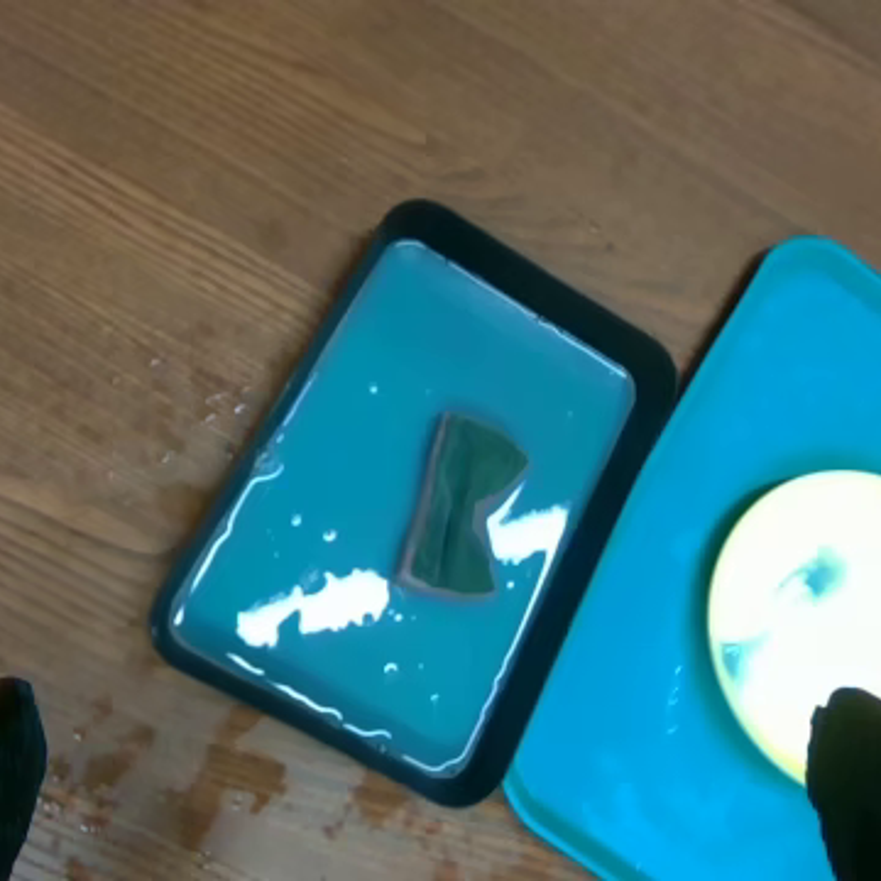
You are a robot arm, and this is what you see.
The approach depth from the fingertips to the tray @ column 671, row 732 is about 0.256 meters.
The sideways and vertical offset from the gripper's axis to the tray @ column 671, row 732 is 0.136 meters to the right and 0.269 meters down.
